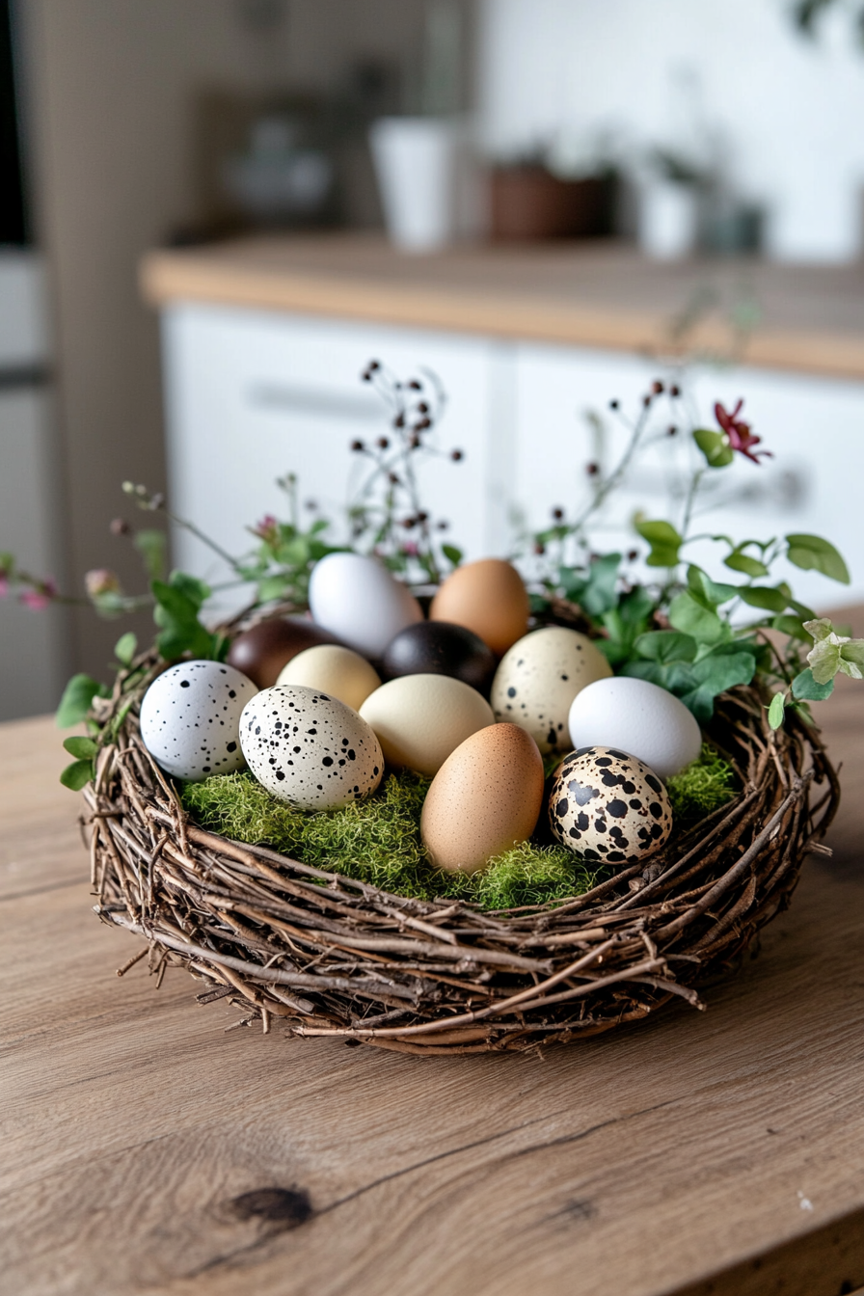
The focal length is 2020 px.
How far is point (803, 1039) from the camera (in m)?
0.699
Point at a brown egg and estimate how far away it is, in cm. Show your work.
Location: (483, 798)
Endpoints: (441, 867), (525, 731)
Span in the image = sqrt((525 - 441)**2 + (867 - 731)**2) = 160 px
True span ~ 5.7 cm
Distance from the camera = focal length * true span / span in the image = 2020 * 5.7 / 160 = 72.0 cm
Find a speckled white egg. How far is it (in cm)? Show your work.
Location: (310, 748)
Endpoints: (244, 709), (376, 787)
Span in the image = sqrt((376 - 244)**2 + (787 - 709)**2) = 153 px
True span ~ 5.5 cm
Distance from the camera = focal length * true span / span in the image = 2020 * 5.5 / 153 = 72.6 cm
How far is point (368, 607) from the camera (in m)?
0.835
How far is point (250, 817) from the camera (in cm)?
71.1
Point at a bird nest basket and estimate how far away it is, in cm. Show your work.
Location: (451, 945)
Endpoints: (98, 914), (788, 899)
Span in the image = sqrt((788 - 98)**2 + (914 - 899)**2) = 690 px
True span ~ 22.9 cm
Distance from the camera = focal length * true span / span in the image = 2020 * 22.9 / 690 = 67.0 cm
